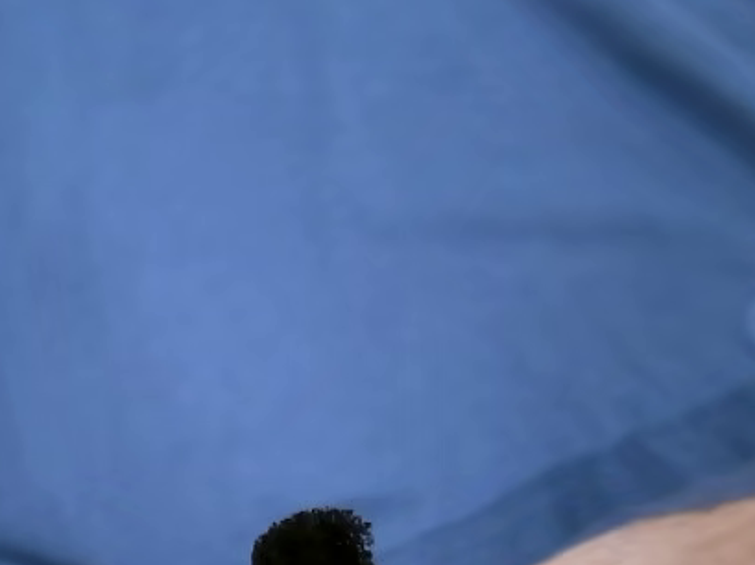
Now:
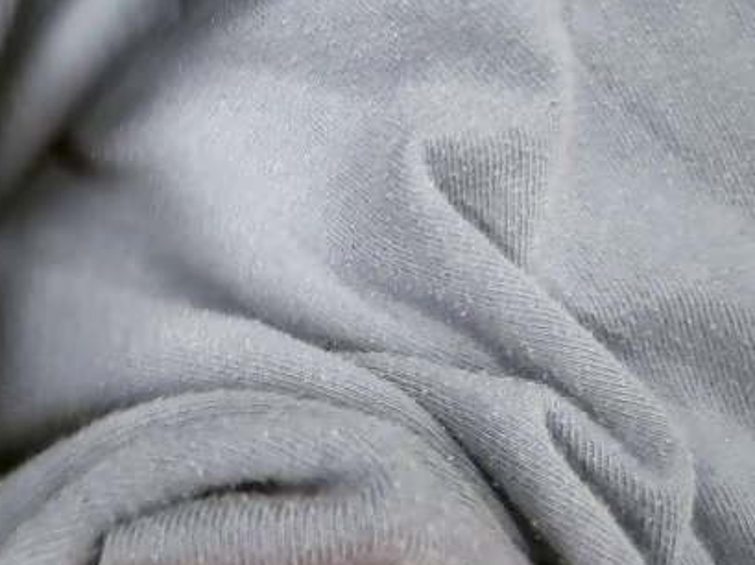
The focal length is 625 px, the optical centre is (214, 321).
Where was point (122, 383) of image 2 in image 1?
out of view
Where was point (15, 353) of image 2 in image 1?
out of view
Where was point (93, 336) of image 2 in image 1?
out of view
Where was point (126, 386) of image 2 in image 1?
out of view
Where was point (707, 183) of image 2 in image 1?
out of view
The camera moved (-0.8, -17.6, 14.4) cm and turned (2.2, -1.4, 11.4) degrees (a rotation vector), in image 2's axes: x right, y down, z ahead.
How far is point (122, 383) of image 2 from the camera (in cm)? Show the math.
Match in image 1: out of view, so can't triangulate
Estimated depth ~ 8.6 cm
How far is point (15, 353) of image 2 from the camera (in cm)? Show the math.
Match in image 1: out of view, so can't triangulate
Estimated depth ~ 9.2 cm
